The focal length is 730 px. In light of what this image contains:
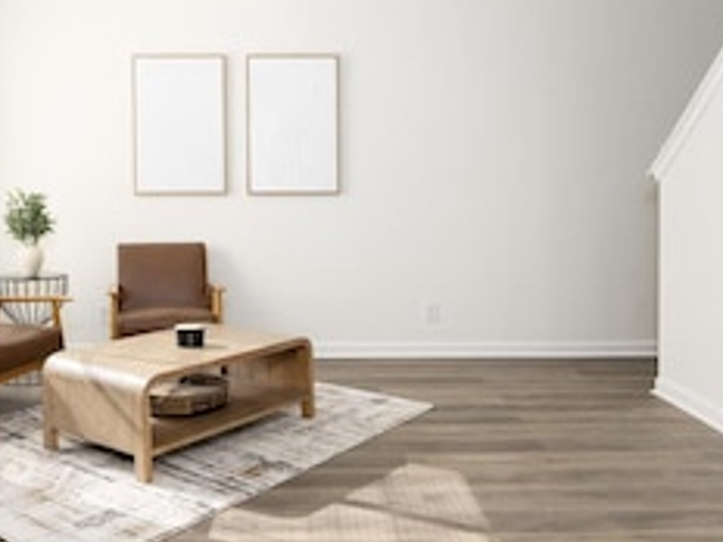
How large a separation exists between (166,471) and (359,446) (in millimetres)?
880

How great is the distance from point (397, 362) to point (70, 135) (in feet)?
9.16

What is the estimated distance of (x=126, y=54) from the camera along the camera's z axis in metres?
4.86

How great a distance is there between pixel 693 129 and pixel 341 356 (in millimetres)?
2668

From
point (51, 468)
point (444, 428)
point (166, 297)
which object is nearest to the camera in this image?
point (51, 468)

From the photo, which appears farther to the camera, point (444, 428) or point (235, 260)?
point (235, 260)

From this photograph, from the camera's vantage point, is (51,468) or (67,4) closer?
(51,468)

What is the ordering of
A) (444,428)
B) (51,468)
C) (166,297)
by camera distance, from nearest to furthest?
(51,468), (444,428), (166,297)

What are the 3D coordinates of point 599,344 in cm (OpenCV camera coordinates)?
(167, 48, 543)

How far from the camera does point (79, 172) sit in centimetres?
494

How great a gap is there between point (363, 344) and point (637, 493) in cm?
253

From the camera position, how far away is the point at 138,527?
2534 mm

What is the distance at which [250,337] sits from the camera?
145 inches

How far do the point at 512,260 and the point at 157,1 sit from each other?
312 cm

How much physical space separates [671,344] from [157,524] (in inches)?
118

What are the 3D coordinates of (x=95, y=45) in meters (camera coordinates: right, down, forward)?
(-1.90, -1.61, 4.83)

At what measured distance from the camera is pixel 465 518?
271cm

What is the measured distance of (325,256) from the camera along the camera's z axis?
5.19m

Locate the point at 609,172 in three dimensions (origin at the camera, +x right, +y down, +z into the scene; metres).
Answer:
(1.74, -0.74, 5.33)

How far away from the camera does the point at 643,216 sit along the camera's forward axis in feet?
17.6

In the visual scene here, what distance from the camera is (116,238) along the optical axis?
504cm

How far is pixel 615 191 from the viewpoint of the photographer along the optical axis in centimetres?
534
